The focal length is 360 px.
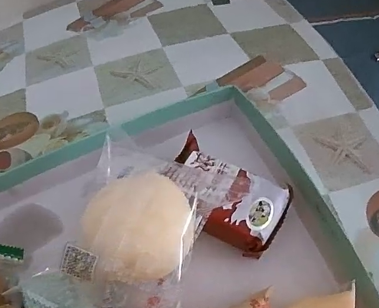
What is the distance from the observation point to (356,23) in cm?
35.8

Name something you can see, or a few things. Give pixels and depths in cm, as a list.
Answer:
- dark red packet (239, 205): 20.1 cm
- shallow green-rimmed tray (310, 193): 21.2 cm

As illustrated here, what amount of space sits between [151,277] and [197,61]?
215mm

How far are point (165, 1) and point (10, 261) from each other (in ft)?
1.013

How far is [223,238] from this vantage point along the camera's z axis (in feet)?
0.680

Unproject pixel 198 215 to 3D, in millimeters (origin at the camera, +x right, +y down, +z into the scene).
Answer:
(5, 33, 198)

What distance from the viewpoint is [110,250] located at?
15.0 cm

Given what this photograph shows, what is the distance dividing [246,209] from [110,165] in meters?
0.078

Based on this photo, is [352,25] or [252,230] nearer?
[252,230]

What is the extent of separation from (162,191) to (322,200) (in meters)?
0.097

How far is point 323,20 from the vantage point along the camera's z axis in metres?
0.357

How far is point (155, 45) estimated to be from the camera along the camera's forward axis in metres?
0.332

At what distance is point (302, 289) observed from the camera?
7.67 inches

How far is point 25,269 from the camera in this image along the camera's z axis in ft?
0.675

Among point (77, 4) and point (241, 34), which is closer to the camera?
point (241, 34)

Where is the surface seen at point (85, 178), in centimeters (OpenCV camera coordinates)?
(-7.2, 1.6, 24.5)

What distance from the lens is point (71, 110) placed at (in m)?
0.288

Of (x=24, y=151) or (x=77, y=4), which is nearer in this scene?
(x=24, y=151)
